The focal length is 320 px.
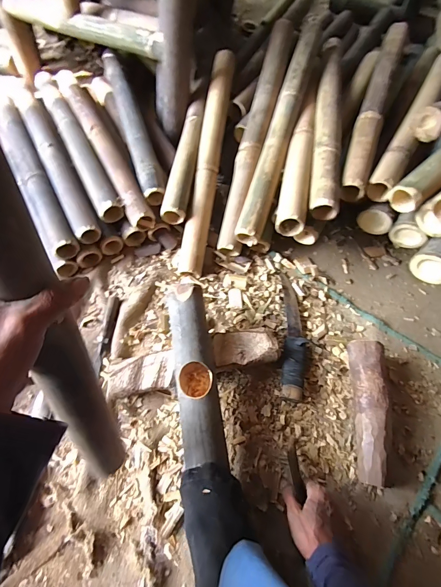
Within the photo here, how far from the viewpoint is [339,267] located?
0.782 meters

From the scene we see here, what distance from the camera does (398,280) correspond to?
769 millimetres

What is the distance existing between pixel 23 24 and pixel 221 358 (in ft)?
4.046

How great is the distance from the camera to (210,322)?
27.80 inches

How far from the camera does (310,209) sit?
65.9cm

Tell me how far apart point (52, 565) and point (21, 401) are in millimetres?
279

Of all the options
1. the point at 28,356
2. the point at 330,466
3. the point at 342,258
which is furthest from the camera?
the point at 342,258

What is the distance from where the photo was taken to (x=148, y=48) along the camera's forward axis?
819 mm

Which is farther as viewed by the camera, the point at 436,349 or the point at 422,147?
the point at 422,147

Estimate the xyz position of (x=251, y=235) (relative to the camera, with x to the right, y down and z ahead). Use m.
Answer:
(0.066, -0.127, 0.703)

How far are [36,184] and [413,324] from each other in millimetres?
931

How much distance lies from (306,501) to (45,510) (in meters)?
0.439

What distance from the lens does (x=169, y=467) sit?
58.2 cm

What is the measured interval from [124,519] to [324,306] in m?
0.564

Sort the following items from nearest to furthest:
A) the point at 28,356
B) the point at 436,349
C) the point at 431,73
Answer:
the point at 28,356
the point at 436,349
the point at 431,73

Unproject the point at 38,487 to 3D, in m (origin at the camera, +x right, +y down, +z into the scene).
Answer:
(-0.324, 0.346, 0.575)

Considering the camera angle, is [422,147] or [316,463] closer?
[316,463]

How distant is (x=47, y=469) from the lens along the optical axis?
58.0 cm

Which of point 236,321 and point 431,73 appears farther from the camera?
point 431,73

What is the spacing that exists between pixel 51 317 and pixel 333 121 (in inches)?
29.59

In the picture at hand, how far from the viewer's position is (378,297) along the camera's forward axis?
74.6 centimetres

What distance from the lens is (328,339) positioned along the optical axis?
27.27 inches

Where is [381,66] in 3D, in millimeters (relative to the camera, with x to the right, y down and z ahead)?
(419, -591, 840)
